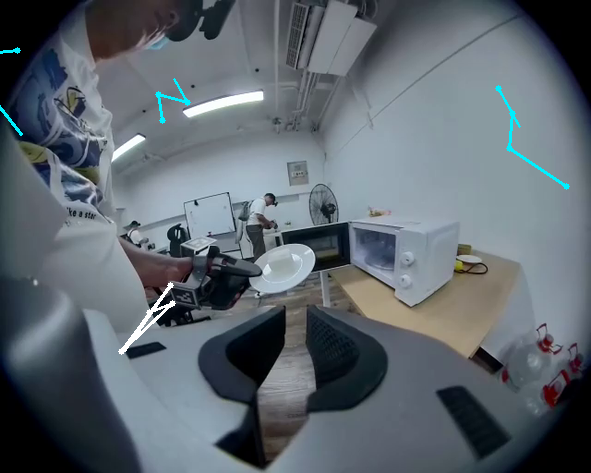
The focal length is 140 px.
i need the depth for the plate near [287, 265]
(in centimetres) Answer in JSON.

{"result_cm": 31}

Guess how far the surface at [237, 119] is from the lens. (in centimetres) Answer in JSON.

{"result_cm": 222}

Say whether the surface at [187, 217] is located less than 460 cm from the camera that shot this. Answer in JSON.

{"result": true}

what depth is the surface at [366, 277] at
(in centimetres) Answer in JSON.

{"result_cm": 57}

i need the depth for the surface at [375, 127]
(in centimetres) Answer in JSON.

{"result_cm": 126}

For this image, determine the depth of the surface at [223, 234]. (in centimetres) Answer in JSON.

{"result_cm": 296}

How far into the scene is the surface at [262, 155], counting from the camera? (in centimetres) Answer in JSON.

{"result_cm": 287}

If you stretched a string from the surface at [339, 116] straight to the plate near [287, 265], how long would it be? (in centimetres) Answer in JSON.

{"result_cm": 278}

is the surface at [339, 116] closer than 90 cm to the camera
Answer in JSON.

{"result": false}

